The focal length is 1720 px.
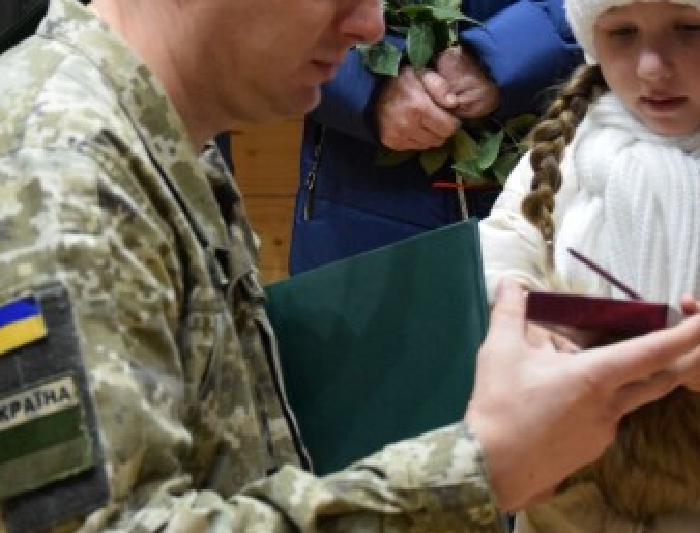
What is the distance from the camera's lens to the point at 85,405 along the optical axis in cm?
119

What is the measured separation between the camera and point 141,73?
4.70 feet

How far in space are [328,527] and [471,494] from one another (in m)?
0.11

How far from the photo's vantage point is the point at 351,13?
153 centimetres

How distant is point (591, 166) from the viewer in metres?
1.95

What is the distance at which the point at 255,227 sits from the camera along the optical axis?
354 cm

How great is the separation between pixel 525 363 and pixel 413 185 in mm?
1193

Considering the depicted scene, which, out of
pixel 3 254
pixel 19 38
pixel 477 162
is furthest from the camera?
pixel 477 162

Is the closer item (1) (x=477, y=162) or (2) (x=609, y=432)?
(2) (x=609, y=432)

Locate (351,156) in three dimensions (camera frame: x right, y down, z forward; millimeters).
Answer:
(2, -164, 2571)

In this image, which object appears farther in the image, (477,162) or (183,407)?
(477,162)

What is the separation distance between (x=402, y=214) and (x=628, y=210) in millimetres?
673

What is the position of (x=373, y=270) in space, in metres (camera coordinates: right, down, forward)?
(0.02, 0.00, 1.57)

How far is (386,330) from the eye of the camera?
1.57 metres

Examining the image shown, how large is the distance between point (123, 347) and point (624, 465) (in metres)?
0.80

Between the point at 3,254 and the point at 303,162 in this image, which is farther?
the point at 303,162

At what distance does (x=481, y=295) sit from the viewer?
1.54 metres

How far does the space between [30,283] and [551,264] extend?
2.92ft

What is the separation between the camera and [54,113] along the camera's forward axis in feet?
4.29

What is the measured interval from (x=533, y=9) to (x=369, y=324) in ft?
3.29

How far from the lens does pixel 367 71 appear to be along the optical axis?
8.04 feet

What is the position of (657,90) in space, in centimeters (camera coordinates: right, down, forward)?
(35, -20, 192)

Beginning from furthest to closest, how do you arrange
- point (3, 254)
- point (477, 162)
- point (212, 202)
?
point (477, 162)
point (212, 202)
point (3, 254)
